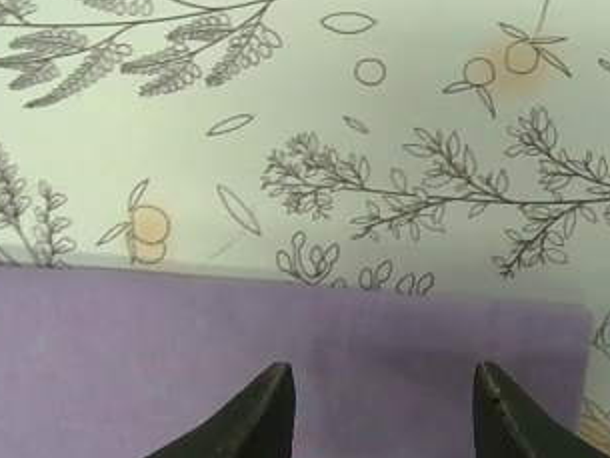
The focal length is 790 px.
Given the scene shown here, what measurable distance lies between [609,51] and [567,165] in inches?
0.95

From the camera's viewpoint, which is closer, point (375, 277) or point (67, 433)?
point (375, 277)

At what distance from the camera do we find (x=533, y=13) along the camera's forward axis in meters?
0.158

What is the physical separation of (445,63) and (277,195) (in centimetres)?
4.6

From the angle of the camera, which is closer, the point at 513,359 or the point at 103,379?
the point at 513,359

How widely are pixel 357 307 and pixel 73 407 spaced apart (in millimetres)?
75

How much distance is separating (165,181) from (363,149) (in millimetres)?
46

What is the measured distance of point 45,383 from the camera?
0.638ft

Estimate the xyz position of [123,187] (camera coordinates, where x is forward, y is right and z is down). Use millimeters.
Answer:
(185, -41, -9)

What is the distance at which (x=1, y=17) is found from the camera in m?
0.190

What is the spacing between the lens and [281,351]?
0.582 ft

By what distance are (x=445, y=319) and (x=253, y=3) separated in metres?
0.080

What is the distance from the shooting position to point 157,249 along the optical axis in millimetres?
184

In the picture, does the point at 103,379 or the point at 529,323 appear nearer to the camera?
the point at 529,323

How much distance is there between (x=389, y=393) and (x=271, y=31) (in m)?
0.083

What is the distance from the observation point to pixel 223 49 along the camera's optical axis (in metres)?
0.177

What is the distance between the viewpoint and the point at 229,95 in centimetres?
17.7

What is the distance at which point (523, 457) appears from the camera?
93 millimetres

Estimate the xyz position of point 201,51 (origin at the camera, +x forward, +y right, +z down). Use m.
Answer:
(0.178, -0.022, -0.039)

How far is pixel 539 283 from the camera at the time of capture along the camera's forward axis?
162 mm

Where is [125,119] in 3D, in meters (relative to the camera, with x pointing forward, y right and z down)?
(0.184, -0.040, -0.024)
